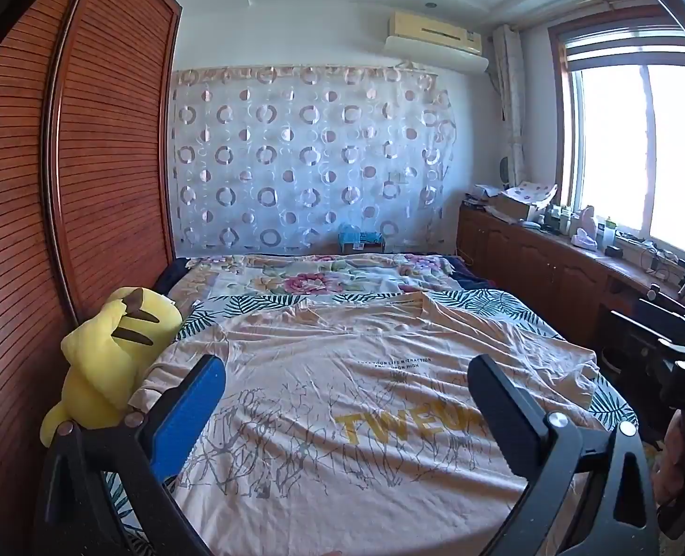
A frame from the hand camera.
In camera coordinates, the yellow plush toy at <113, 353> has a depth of 0.39 meters.
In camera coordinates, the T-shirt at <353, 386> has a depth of 0.34 meters.
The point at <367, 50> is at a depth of 1.70 meters.
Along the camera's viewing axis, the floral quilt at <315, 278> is 1.29 meters out.
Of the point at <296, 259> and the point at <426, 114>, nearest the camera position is the point at <296, 259>.
